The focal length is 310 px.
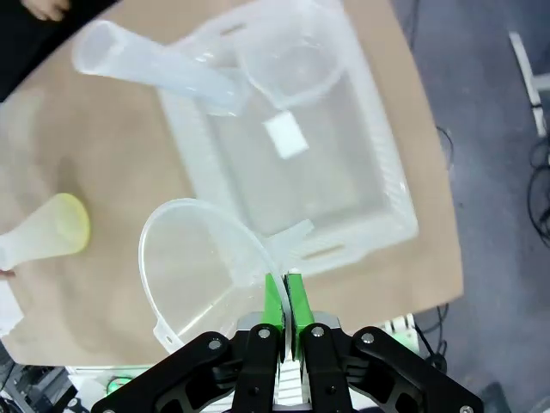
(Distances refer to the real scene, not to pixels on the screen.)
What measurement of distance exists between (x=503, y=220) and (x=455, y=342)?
2.149 feet

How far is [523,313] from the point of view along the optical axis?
3.952ft

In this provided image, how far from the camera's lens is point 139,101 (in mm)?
393

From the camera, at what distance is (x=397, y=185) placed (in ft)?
1.00

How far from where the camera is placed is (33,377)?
144.7 cm

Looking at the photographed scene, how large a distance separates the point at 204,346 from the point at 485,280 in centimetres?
153.2

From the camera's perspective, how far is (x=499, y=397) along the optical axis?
1.27 m

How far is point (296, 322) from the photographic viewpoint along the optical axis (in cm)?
11.1

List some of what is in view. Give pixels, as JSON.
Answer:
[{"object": "beaker", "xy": [293, 65]}, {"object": "clear funnel", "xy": [203, 266]}]

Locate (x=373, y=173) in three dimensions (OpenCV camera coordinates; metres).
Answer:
(0.119, -0.046, 0.370)

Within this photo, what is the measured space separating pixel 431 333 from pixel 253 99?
4.710 ft

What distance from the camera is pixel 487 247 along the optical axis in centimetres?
117.5

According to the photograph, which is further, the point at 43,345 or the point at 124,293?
the point at 43,345

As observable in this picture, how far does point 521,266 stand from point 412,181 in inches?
51.99

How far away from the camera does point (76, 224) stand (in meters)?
0.42

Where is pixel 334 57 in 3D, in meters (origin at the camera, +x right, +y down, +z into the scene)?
(0.070, -0.187, 0.344)

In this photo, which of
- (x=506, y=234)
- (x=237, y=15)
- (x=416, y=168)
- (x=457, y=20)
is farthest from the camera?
(x=506, y=234)

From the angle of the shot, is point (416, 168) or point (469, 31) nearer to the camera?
point (416, 168)
